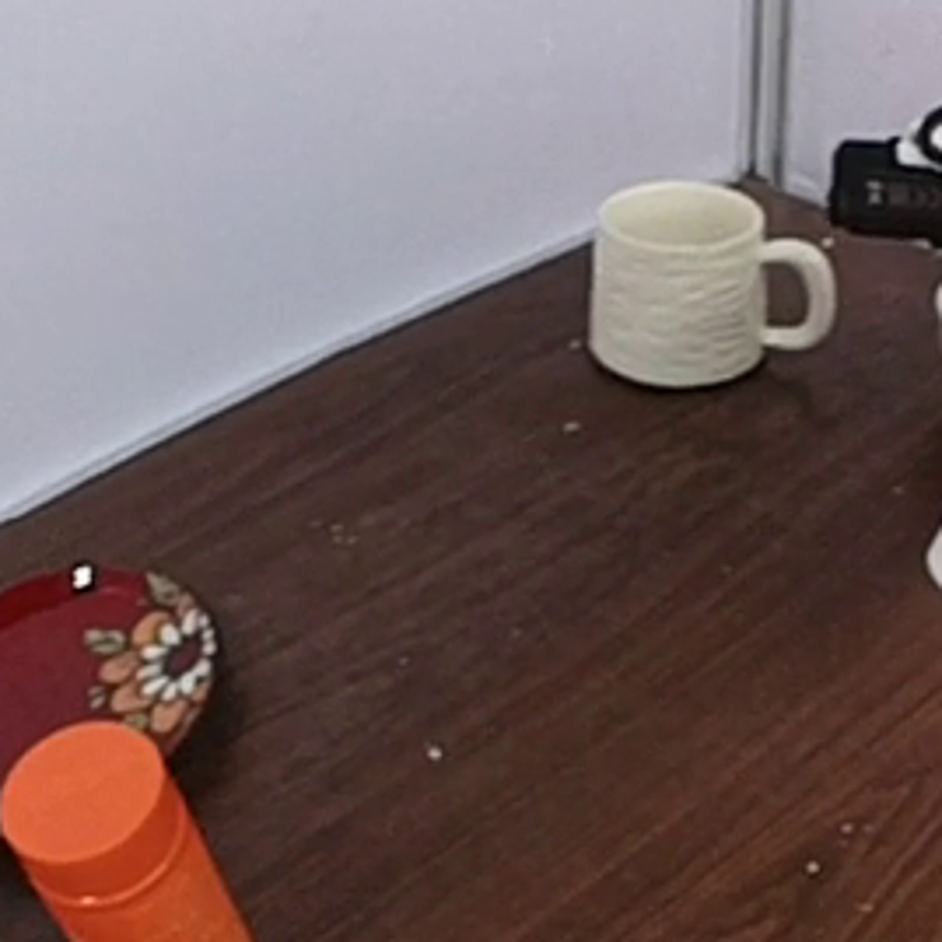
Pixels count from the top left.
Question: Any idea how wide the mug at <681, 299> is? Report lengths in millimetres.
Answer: 130 mm.

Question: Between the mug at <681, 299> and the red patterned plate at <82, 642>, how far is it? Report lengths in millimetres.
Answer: 343 mm.

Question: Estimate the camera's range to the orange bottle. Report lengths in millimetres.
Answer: 297 mm.

